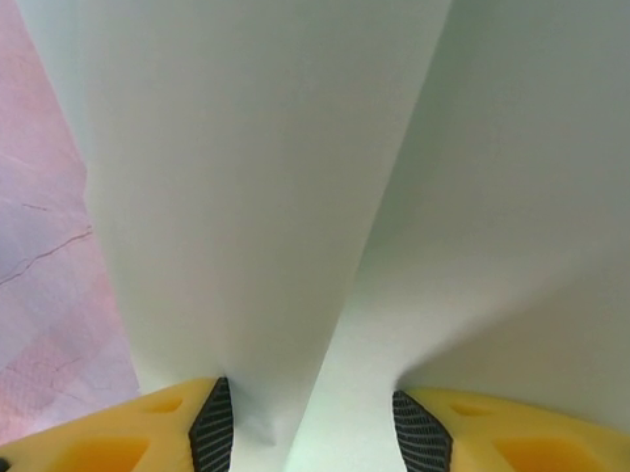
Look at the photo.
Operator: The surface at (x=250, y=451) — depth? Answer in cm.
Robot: About 12.2 cm.
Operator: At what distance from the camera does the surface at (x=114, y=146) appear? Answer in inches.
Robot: About 3.2 in.
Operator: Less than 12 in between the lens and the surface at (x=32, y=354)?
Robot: Yep.
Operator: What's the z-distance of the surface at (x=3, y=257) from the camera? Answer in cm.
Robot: About 11.9 cm.
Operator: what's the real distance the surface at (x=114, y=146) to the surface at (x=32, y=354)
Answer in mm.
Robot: About 94 mm.
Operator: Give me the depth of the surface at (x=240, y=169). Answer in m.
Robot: About 0.074 m.
